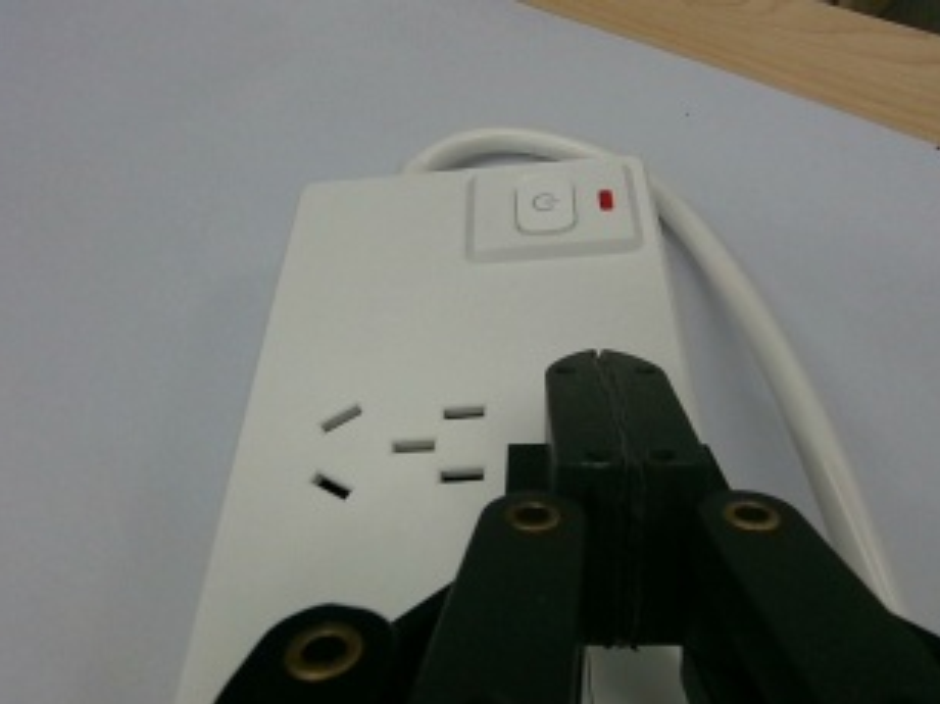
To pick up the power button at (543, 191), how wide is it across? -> 0.013 m
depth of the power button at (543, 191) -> 0.153 m
